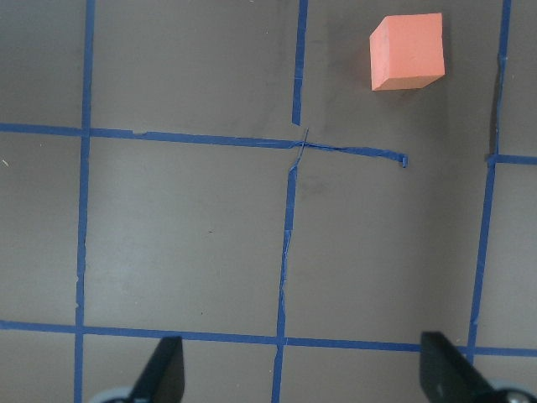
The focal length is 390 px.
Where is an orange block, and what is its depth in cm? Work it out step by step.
Location: (407, 50)
Endpoints: (371, 53), (442, 50)
Span in pixels = sqrt((442 - 371)^2 + (53 - 50)^2) = 71 px
Actual span: about 7.6 cm
Distance = focal length * actual span / span in pixels = 390 * 7.6 / 71 = 41.7 cm
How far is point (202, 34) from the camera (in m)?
0.445
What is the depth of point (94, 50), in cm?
44.5
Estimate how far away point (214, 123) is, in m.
0.455
